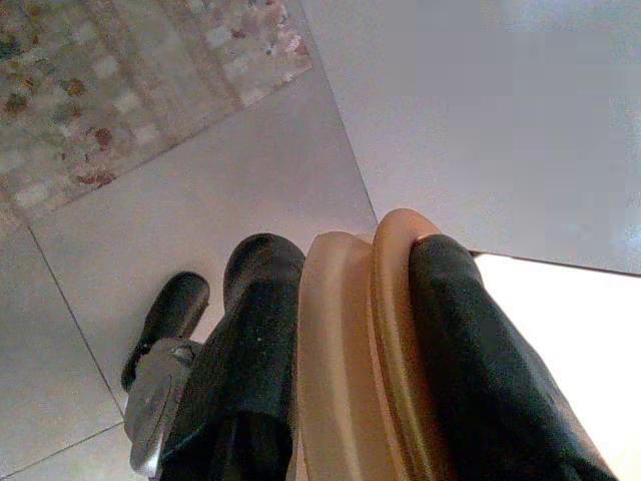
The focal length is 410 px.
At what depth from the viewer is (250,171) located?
62.2 centimetres

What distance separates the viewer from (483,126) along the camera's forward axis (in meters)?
0.360

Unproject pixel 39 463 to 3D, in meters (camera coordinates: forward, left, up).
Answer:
(0.586, 0.413, -0.321)

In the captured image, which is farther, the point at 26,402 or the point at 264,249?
the point at 26,402

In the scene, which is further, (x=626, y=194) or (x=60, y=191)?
(x=60, y=191)

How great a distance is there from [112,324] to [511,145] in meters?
0.570

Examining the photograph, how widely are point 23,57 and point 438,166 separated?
0.561m

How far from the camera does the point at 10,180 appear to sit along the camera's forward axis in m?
0.551

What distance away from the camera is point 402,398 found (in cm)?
6.4

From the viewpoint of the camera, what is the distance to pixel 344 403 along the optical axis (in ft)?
0.208

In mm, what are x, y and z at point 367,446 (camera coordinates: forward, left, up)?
(61, -6, -31)

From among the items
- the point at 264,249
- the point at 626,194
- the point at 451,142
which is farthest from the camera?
the point at 451,142

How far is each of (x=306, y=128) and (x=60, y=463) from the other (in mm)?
618

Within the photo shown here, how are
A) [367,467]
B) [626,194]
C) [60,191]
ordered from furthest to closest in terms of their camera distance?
[60,191]
[626,194]
[367,467]

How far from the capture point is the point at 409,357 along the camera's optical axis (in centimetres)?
6.8

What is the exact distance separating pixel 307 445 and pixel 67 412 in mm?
682

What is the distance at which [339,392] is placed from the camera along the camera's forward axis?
64 mm

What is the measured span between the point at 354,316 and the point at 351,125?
1.931 ft

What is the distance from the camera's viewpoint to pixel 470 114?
36.9cm

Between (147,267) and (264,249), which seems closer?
(264,249)

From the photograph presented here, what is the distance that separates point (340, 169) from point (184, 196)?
9.55 inches

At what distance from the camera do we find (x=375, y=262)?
0.279 ft

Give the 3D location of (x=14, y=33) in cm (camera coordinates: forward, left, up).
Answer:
(53.4, 41.1, 27.5)
